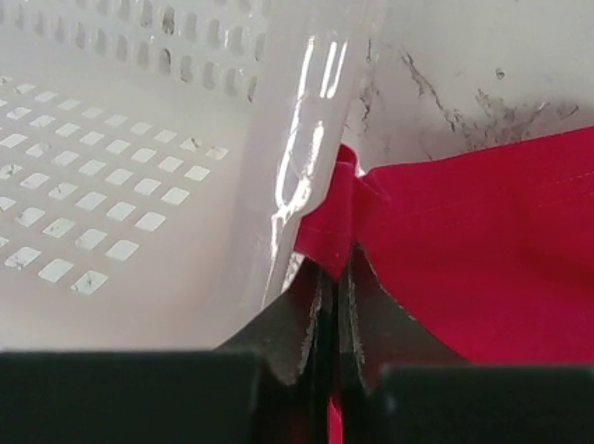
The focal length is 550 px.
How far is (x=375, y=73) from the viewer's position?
0.191 m

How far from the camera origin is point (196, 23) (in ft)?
0.665

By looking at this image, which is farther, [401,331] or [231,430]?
[401,331]

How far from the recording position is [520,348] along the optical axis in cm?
19.6

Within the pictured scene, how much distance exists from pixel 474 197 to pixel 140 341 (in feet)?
0.390

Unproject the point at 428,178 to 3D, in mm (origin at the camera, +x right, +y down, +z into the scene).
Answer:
(47, -16, 194)

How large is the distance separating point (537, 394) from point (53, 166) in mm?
180

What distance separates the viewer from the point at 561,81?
170 mm

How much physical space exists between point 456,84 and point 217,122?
0.299 feet

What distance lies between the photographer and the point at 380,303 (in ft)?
0.322

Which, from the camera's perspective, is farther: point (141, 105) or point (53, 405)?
point (141, 105)

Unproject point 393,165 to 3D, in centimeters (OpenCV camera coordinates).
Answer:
(3.5, -2.1, 19.9)

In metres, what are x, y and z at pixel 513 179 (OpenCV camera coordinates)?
(0.075, -0.015, 0.183)

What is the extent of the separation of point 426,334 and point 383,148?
0.124m

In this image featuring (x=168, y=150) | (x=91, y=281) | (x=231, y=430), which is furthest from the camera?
(x=168, y=150)

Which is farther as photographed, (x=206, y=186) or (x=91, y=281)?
(x=206, y=186)

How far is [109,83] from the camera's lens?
0.723ft

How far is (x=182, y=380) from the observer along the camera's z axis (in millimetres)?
34

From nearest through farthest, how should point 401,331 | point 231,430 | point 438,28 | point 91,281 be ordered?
point 231,430
point 401,331
point 91,281
point 438,28

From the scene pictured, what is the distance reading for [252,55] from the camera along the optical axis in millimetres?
200

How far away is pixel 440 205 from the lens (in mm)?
194

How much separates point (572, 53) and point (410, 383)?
6.65 inches

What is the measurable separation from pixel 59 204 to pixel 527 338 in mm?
164
